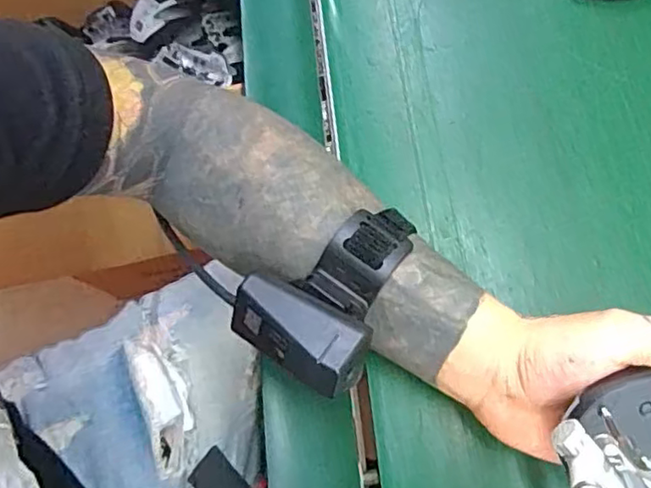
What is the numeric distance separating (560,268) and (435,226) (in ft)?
0.283

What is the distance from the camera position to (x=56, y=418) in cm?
49.6

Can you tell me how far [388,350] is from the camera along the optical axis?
32.2 centimetres

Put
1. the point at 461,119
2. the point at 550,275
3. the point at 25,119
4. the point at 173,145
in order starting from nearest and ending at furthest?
the point at 25,119 < the point at 173,145 < the point at 550,275 < the point at 461,119

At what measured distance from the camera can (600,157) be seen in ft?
1.267

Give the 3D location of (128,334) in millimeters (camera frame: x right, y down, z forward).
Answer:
(-160, 72, 555)

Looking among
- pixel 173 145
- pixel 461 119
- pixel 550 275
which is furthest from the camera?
pixel 461 119

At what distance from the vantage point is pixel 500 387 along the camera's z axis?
28.9 cm

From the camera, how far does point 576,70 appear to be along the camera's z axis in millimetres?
407

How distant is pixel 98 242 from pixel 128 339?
0.171 metres

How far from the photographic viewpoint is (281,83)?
1.419 ft

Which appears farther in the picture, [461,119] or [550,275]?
[461,119]

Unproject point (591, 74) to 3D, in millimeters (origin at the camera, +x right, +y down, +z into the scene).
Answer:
(199, -126, 406)

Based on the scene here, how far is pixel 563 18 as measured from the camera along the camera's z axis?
0.424 metres

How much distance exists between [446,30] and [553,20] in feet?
0.277

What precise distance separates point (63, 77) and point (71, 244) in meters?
0.420

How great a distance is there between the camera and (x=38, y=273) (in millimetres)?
703

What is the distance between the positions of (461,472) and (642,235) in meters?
0.189

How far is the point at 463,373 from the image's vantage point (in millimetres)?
298

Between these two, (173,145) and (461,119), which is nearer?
(173,145)

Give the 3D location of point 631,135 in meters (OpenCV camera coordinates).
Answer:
(0.220, -0.077, 0.390)
